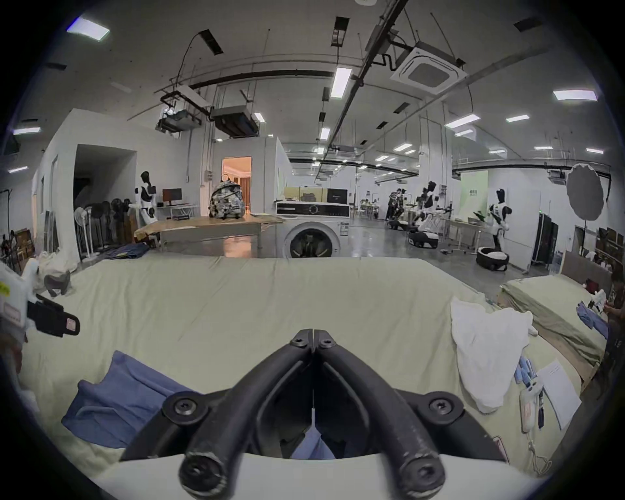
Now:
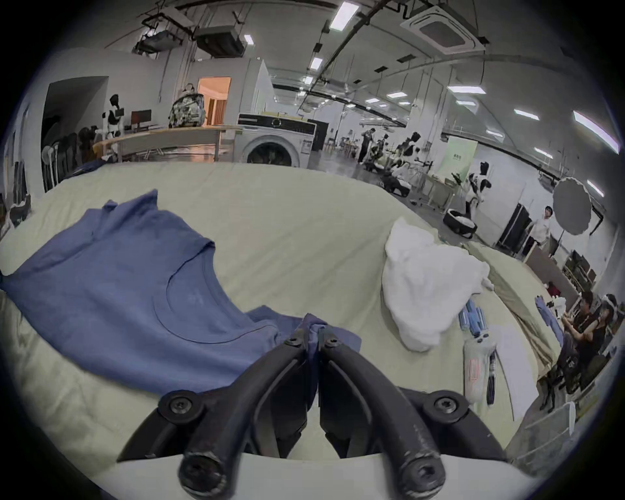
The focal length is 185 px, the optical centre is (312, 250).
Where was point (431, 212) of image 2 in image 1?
[462, 256]
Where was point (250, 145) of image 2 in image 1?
[292, 233]
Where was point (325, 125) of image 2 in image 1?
[344, 192]
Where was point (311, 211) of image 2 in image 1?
[385, 315]
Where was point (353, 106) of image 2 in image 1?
[365, 168]
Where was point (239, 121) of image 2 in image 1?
[278, 210]
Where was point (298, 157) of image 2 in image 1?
[337, 239]
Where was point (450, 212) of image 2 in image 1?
[481, 251]
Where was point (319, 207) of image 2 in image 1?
[389, 308]
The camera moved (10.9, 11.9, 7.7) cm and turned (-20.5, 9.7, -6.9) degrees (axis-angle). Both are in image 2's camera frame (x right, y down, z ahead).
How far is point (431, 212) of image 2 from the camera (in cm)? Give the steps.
In image 1: (462, 256)
Lens distortion: too large to triangulate
Depth ≈ 354.6 cm
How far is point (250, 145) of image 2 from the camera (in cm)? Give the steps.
In image 1: (292, 233)
Lens distortion: too large to triangulate
Depth ≈ 119.4 cm
